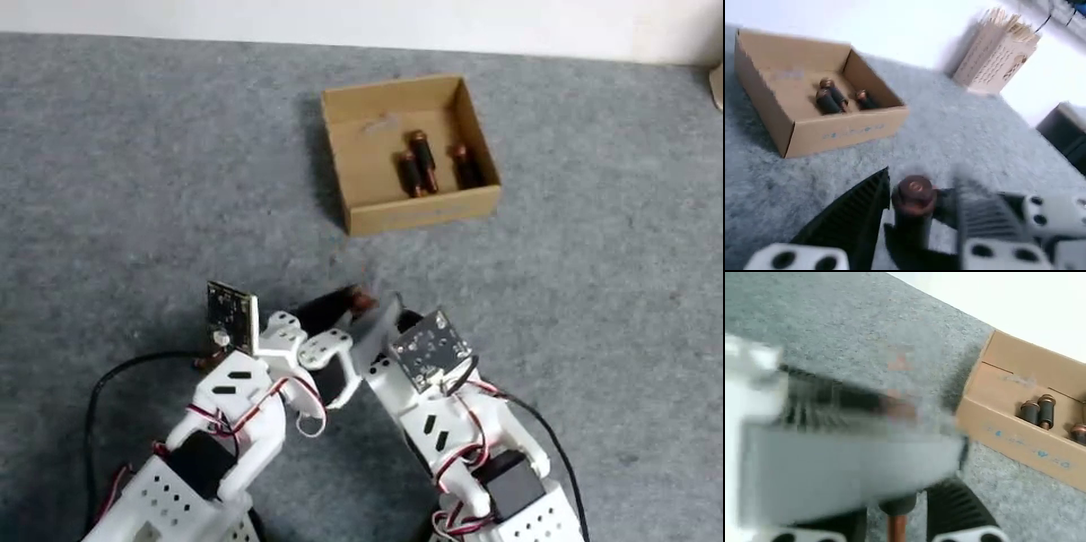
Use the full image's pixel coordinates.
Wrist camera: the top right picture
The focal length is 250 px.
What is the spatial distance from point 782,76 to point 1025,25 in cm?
55.0

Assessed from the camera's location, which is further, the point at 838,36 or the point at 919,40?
the point at 919,40

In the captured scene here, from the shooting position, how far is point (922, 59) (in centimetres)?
58.9

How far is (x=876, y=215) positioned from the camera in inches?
4.07

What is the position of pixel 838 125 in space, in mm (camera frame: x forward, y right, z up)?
(253, -66, 9)

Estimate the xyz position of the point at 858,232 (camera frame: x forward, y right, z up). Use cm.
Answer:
(8.7, -1.6, -3.4)

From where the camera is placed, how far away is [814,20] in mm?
423

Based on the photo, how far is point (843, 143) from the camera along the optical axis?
284mm

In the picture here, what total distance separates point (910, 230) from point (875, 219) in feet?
0.09

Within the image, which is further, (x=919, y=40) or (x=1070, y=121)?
(x=1070, y=121)

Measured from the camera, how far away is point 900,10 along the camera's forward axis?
0.48 metres

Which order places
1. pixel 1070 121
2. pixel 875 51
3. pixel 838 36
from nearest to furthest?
pixel 838 36 < pixel 875 51 < pixel 1070 121

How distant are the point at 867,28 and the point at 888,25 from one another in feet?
0.13

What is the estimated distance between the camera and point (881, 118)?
295mm

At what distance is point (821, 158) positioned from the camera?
266 mm

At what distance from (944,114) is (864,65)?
0.18m

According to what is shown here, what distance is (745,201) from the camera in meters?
0.20
